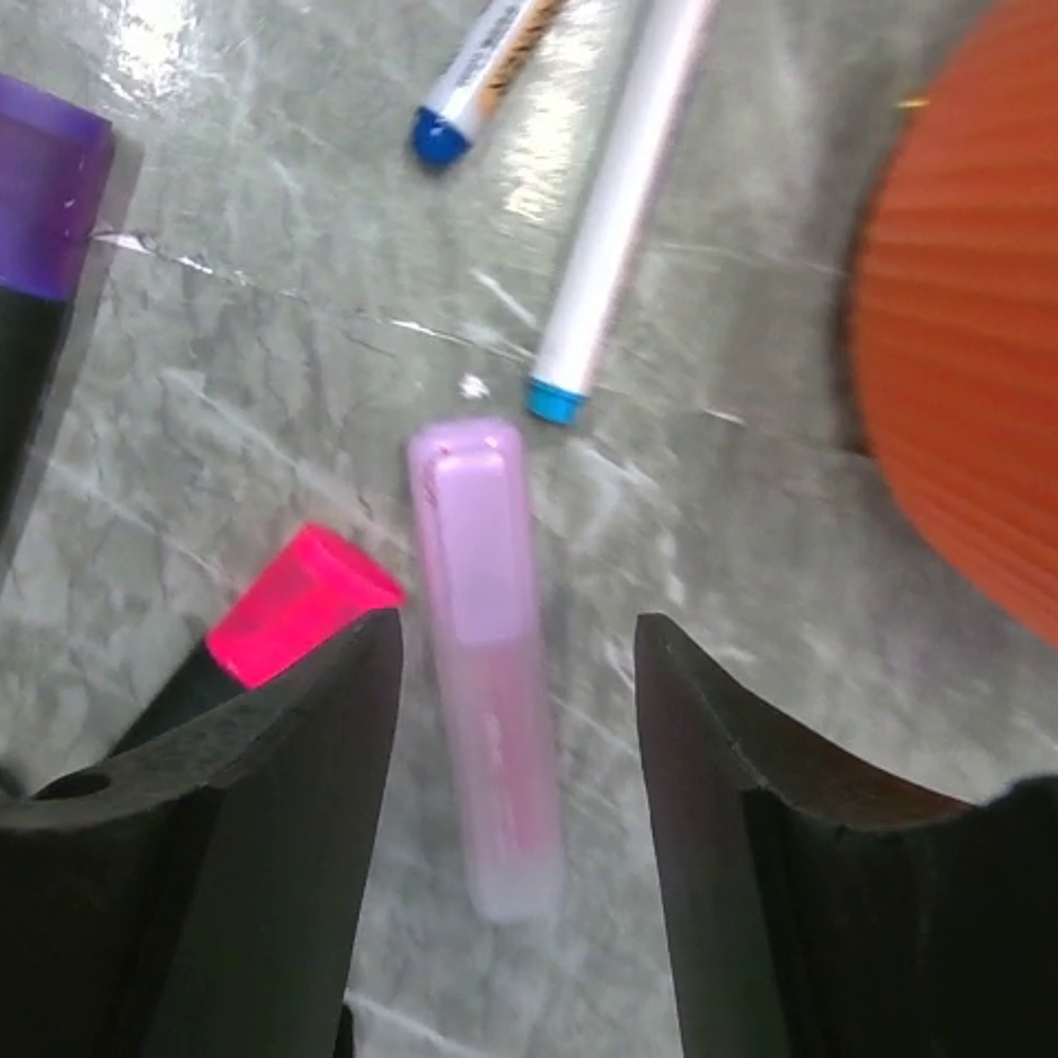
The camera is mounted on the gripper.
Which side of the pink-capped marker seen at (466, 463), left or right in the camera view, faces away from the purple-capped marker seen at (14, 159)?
right
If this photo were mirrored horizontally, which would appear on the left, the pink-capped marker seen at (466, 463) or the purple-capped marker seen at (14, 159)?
the pink-capped marker
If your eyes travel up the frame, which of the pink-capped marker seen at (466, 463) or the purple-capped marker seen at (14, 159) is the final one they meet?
the purple-capped marker
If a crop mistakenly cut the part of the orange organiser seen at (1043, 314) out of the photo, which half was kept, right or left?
left
